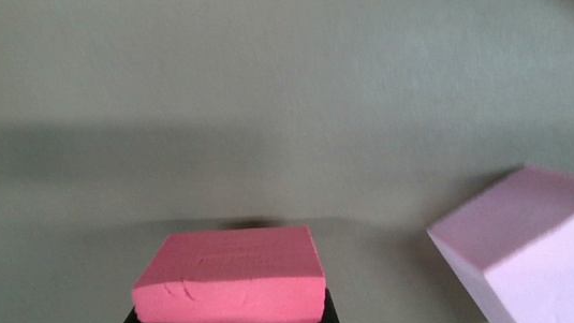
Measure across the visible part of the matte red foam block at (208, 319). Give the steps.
Physical span ≈ 5.7 cm
Endpoints: (140, 319), (320, 319)
Apparent span = 320 - 140 = 180 px
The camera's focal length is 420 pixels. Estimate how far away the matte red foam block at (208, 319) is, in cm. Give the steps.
Distance = focal length · physical span / apparent span = 420 · 5.7 / 180 = 13.3 cm
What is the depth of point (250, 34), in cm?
20.6
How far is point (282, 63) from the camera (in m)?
0.21
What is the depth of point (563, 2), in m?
0.20
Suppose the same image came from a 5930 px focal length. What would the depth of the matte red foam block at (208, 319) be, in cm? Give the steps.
Distance = focal length · physical span / apparent span = 5930 · 5.7 / 180 = 187.8 cm
